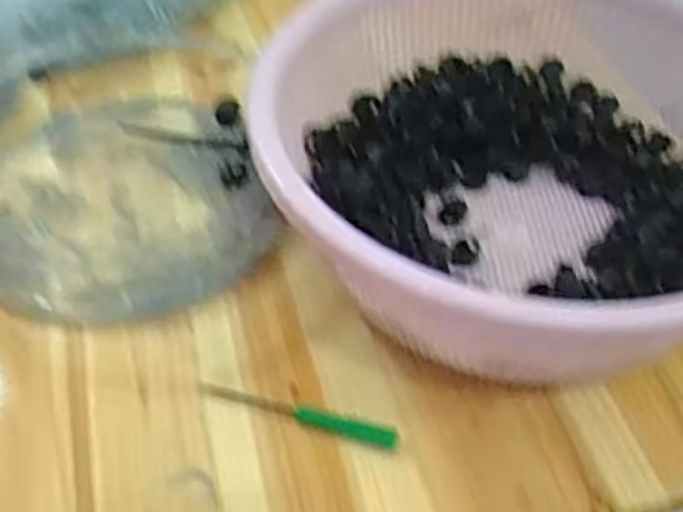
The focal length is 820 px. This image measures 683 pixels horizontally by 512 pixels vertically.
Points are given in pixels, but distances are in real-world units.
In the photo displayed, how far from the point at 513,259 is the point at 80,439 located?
0.777 ft

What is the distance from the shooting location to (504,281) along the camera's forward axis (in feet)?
1.385

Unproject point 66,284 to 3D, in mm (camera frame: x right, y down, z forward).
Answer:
(-145, 15, 444)

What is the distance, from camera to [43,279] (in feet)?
1.466

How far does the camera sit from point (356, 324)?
43.0cm

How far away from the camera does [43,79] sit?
1.888ft

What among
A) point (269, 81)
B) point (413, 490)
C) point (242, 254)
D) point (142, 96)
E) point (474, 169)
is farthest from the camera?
point (142, 96)

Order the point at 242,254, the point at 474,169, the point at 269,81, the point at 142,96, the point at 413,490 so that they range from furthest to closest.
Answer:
1. the point at 142,96
2. the point at 474,169
3. the point at 242,254
4. the point at 269,81
5. the point at 413,490

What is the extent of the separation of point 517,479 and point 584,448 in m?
0.037

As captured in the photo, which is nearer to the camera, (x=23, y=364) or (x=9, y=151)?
(x=23, y=364)

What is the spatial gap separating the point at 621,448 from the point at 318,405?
0.476 feet

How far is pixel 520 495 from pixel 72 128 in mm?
359

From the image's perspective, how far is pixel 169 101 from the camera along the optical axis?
0.555m

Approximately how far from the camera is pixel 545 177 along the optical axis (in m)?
0.502

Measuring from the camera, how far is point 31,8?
0.563 metres

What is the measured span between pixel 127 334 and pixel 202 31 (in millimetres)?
285

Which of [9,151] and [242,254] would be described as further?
[9,151]

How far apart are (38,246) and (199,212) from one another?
8.9 centimetres

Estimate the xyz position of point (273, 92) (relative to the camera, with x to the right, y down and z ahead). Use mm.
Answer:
(-33, -80, 402)

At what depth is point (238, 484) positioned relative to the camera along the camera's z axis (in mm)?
367

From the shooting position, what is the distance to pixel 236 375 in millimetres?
407

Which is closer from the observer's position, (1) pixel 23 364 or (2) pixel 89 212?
(1) pixel 23 364

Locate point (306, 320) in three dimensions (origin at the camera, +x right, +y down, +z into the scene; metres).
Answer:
(-0.018, 0.034, 0.429)
